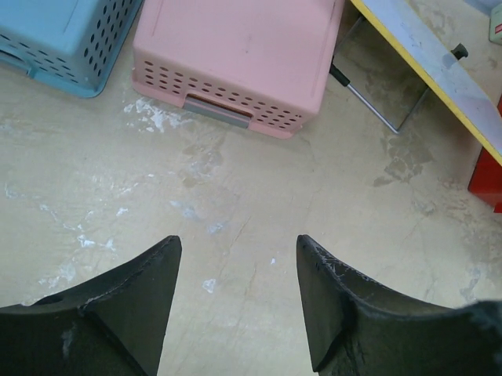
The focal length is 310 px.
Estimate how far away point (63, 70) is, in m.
0.290
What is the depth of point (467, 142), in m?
0.489
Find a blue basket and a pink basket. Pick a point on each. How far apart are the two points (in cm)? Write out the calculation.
Blue basket: pixel (65, 42), depth ≈ 25.1 cm
Pink basket: pixel (245, 63), depth ≈ 29.4 cm
Offset across the image ≈ 14.8 cm
Depth offset = 29.4 - 25.1 = 4.3 cm
Distance = √(offset across the image² + depth offset²) = √(14.8² + 4.3²) = 15.4 cm
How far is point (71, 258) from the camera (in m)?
0.325
